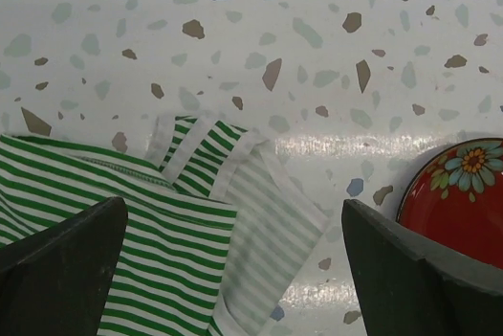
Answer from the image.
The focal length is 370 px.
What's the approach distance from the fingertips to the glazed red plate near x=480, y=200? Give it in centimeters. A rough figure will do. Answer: Around 8 centimeters to go.
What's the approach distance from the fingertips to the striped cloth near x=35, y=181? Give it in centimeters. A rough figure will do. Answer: Around 7 centimeters to go.
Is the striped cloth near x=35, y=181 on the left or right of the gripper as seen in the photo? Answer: Left, I think.
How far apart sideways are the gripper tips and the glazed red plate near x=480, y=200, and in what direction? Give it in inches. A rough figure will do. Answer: 7 inches right, roughly.
